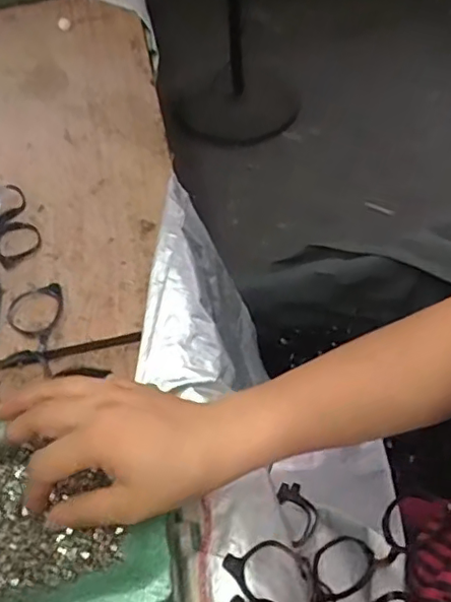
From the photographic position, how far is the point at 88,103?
114.4 centimetres

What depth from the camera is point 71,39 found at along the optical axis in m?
1.403

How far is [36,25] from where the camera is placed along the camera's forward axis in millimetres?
1426

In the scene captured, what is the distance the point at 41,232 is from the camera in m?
0.755

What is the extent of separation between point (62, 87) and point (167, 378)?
862 mm

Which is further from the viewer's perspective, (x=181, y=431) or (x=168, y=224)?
(x=168, y=224)

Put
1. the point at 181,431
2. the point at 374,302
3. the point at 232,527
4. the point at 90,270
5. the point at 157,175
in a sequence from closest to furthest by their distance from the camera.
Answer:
the point at 181,431 → the point at 232,527 → the point at 90,270 → the point at 157,175 → the point at 374,302

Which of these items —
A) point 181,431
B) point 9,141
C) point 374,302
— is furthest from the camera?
point 374,302

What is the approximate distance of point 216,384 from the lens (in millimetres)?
547

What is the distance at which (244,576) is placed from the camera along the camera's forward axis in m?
0.445

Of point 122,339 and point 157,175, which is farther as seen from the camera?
point 157,175

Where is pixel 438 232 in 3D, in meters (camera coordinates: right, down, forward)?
(0.635, -0.204, 1.749)

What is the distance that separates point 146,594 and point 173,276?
33.0 centimetres

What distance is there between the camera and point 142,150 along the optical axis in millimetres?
959

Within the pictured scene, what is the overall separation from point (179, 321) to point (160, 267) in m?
0.084

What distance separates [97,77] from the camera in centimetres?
126.4

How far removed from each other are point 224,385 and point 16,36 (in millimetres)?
1241

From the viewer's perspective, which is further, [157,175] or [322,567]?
[157,175]

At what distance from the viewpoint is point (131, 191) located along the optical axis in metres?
0.836

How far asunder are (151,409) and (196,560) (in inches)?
5.73

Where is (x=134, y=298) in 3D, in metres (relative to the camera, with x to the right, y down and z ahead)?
(-0.100, -0.002, 0.643)

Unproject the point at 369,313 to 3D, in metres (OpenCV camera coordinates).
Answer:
(0.402, 0.033, 1.650)

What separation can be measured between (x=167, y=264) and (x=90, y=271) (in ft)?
0.352
